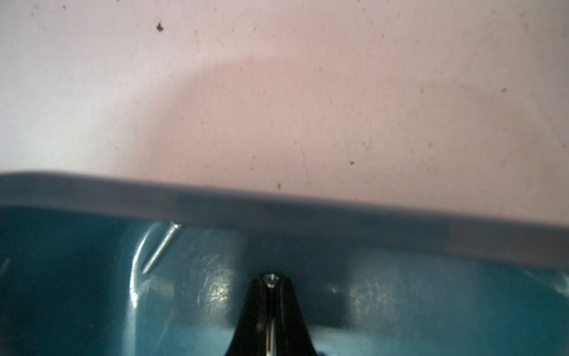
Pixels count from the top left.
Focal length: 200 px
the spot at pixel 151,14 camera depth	9.8 centimeters
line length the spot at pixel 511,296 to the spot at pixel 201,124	16.2 centimeters
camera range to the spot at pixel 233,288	10.1 centimeters
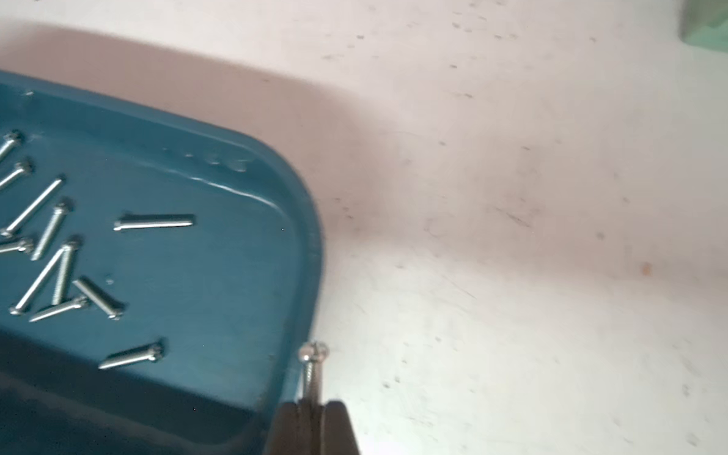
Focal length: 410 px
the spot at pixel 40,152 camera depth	22.6 centimeters
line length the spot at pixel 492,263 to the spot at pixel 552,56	11.7 centimeters
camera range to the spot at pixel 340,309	22.9 centimeters
